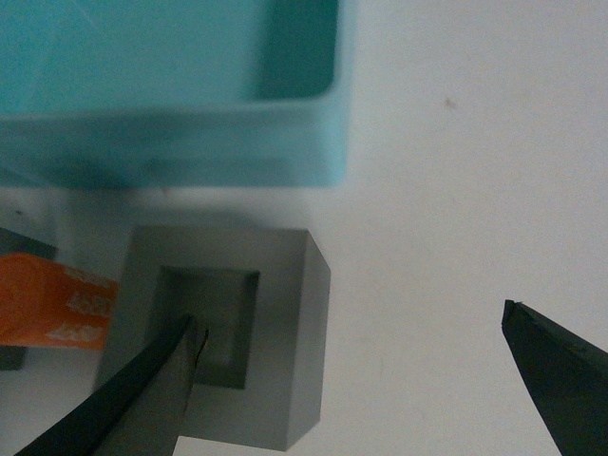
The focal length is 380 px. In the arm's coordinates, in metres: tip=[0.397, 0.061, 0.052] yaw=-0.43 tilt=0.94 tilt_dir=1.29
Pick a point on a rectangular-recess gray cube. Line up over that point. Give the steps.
Rectangular-recess gray cube: pixel (254, 285)
Spot straight below the gripper: (361, 359)
Error right in the picture ≈ -0.046 m
Error up in the picture ≈ 0.028 m
Picture right, in the arm's axes = (cos(yaw), sin(yaw)) = (cos(-0.43), sin(-0.43)) = (0.909, -0.417)
Picture up, in the arm's axes = (-sin(yaw), cos(yaw)) = (0.417, 0.909)
Move = error right × picture right + error up × picture up = -0.046 × (0.909, -0.417) + 0.028 × (0.417, 0.909) = (-0.030, 0.045) m
Goal = tip + move = (0.397, 0.061) + (-0.030, 0.045) = (0.367, 0.106) m
Distance to move = √((-0.030)² + 0.045²) = 0.054 m
Already lined up (within 0.02 m)? 0.054 ≥ 0.02, so no
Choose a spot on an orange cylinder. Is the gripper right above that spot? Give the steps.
Orange cylinder: pixel (55, 304)
Spot straight below the gripper: (361, 359)
Error right in the picture ≈ -0.150 m
Error up in the picture ≈ 0.020 m
Picture right, in the arm's axes = (cos(yaw), sin(yaw)) = (cos(-0.43), sin(-0.43)) = (0.909, -0.417)
Picture up, in the arm's axes = (-sin(yaw), cos(yaw)) = (0.417, 0.909)
Move = error right × picture right + error up × picture up = -0.150 × (0.909, -0.417) + 0.020 × (0.417, 0.909) = (-0.128, 0.081) m
Goal = tip + move = (0.397, 0.061) + (-0.128, 0.081) = (0.269, 0.142) m
Distance to move = √((-0.128)² + 0.081²) = 0.151 m
Lined up (within 0.02 m)? 0.151 ≥ 0.02, so no
